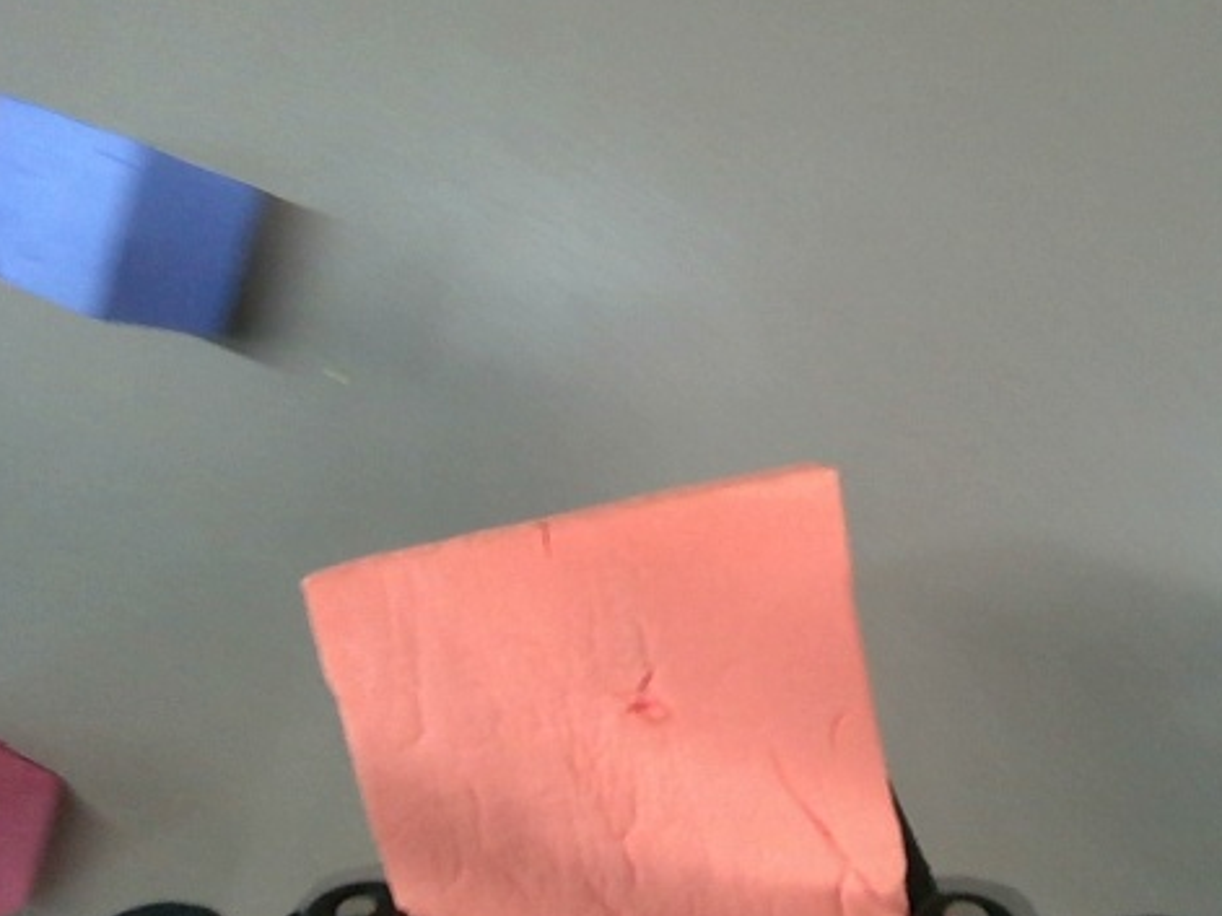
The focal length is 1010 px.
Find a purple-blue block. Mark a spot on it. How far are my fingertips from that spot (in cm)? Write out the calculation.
Where the fingertips would meet: pixel (684, 858), depth ≈ 16.4 cm
Purple-blue block: pixel (84, 219), depth ≈ 32.1 cm
Forward = object depth - fingertip depth = 32.1 - 16.4 = 15.7 cm
Right of the fingertips ≈ -20.3 cm
Down from the fingertips ≈ -14.6 cm
Straight-line distance = sqrt(forward^2 + right^2 + down^2) = sqrt(15.7^2 + (-20.3)^2 + (-14.6)^2) = 29.5 cm
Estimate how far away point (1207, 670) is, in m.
0.32
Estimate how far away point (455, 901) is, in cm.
10.9
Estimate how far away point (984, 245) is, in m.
0.32
